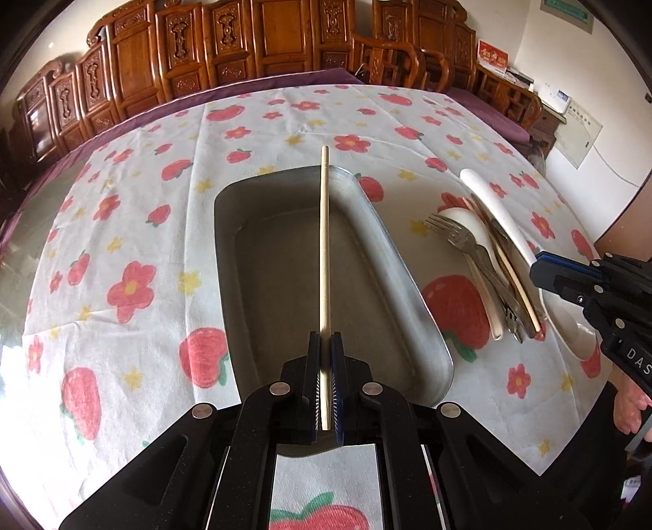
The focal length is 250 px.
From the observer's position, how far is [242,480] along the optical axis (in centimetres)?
4.2

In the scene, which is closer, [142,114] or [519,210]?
[519,210]

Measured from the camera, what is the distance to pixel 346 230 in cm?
24.1

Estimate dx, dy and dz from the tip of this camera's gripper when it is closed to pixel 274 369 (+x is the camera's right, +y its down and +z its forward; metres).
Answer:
(-0.038, 0.033, 0.044)

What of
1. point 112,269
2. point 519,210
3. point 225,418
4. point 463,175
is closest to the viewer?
point 225,418

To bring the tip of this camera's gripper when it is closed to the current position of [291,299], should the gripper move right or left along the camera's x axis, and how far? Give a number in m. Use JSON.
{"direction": "left", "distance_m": 0.028}

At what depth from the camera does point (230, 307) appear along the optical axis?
15.9cm

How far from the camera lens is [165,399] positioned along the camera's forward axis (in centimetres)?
15.3

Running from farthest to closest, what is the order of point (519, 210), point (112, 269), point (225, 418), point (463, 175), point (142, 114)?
1. point (142, 114)
2. point (519, 210)
3. point (112, 269)
4. point (463, 175)
5. point (225, 418)

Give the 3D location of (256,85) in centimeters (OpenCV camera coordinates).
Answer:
(-28.0, -77.4, 76.4)

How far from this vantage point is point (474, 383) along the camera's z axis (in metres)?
0.172

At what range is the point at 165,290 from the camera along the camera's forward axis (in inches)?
7.90

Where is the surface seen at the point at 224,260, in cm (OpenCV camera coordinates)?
(-7.6, -1.3, 17.7)

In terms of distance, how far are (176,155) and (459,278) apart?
0.430m

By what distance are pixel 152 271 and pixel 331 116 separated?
375 millimetres

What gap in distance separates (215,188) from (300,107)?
0.878ft

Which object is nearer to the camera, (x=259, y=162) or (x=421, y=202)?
(x=421, y=202)

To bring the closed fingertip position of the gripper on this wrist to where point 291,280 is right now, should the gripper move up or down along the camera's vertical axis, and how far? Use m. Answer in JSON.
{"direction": "up", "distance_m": 0.032}

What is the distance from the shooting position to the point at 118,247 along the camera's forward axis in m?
0.223

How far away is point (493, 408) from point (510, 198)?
1.039ft

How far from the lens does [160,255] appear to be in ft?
0.721

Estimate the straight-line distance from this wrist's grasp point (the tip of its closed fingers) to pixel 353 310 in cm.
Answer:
7.5

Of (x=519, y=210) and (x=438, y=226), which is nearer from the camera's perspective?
(x=438, y=226)

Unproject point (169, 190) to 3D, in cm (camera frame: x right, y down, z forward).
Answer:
(-20.6, -11.4, 27.0)

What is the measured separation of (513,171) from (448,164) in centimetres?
18.3

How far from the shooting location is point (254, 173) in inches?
11.21

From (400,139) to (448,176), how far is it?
10.4 centimetres
